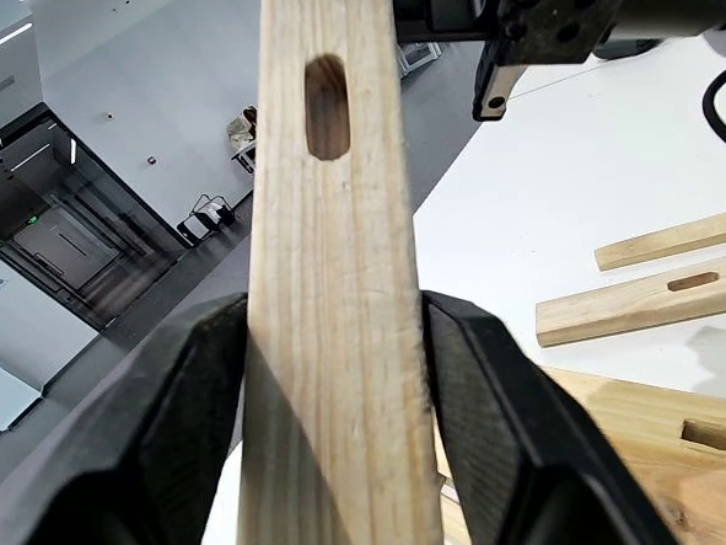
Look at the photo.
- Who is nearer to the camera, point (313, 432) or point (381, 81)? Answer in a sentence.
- In this photo, of point (313, 432) and point (381, 81), the one closer to the camera is point (313, 432).
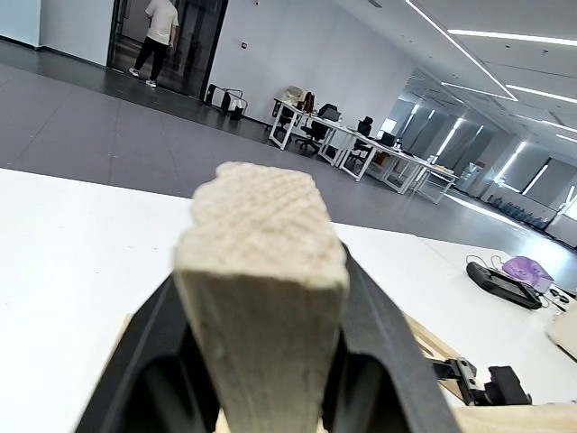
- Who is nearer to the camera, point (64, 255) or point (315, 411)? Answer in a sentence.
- In this photo, of point (64, 255) and point (315, 411), the one closer to the camera is point (315, 411).
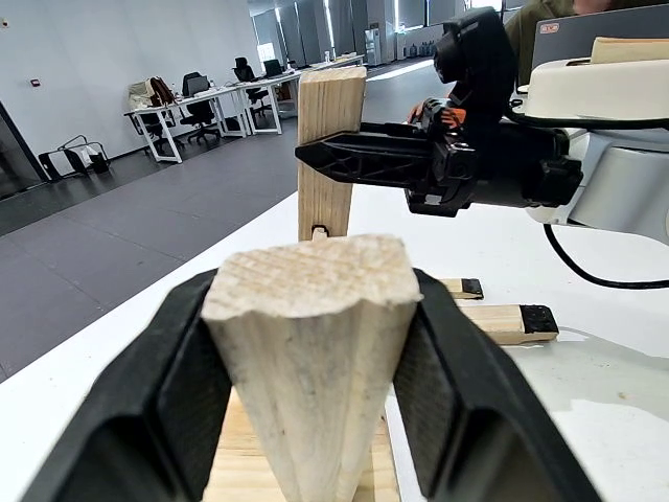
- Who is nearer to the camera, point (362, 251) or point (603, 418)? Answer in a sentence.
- In this photo, of point (362, 251) and point (603, 418), the one closer to the camera is point (362, 251).
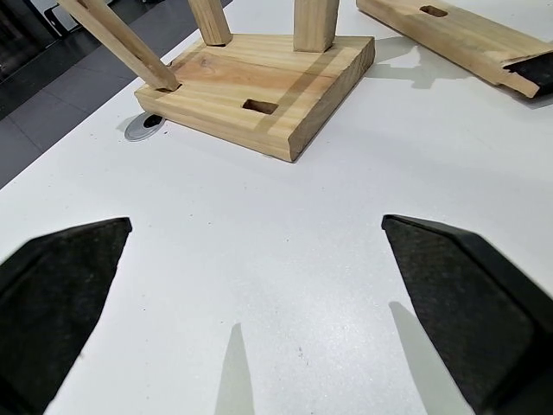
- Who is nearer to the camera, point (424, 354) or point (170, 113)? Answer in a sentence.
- In this photo, of point (424, 354) and point (170, 113), the one closer to the camera is point (424, 354).
